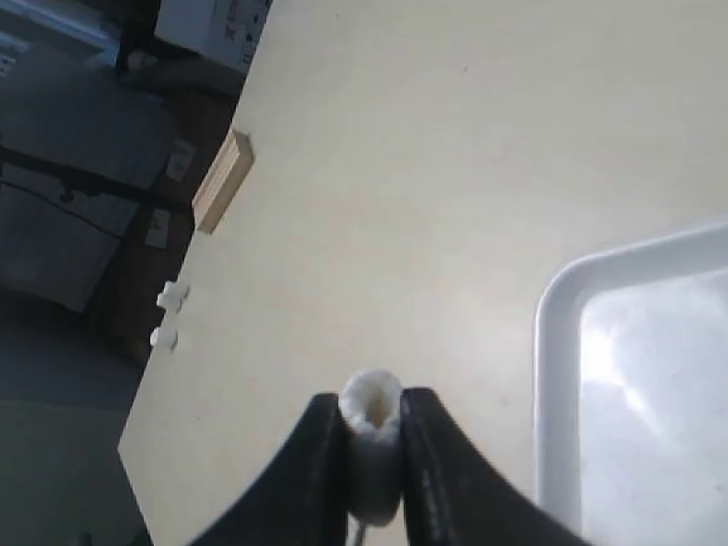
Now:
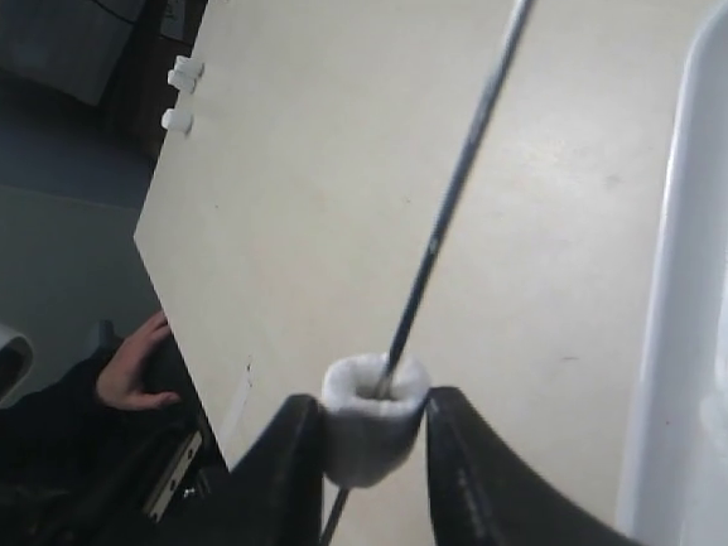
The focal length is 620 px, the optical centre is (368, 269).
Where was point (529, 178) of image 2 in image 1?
[448, 397]
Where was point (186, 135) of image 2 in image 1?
[171, 350]
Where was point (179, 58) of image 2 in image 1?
[167, 284]
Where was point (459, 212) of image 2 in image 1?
hidden
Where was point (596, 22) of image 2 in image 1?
[480, 281]
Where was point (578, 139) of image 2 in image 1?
[478, 368]
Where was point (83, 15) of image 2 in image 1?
[75, 233]
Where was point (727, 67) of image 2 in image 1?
[562, 323]
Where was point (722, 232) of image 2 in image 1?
[575, 444]
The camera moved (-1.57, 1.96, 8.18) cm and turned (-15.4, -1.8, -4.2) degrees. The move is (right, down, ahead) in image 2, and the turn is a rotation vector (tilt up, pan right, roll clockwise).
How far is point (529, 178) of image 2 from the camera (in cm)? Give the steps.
In image 1: (448, 397)
Lens distortion: small
With the camera's turn undone = (448, 397) rotated by (15.4, 1.8, 4.2) degrees = (463, 235)
Shift in x = 463 - 529 = -66 px
Pixels from centre = 463 - 368 = 95 px
Depth = (focal length * move right - pixels from centre * move ahead) / shift = (620 * (-1.57) - 95 * 8.18) / (-66) = (-973.4 - 777.1) / (-66) = -1750.5 / (-66) = 26.5 cm
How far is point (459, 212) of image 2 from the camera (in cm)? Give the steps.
In image 1: hidden, so can't triangulate
Estimated depth: about 29.9 cm
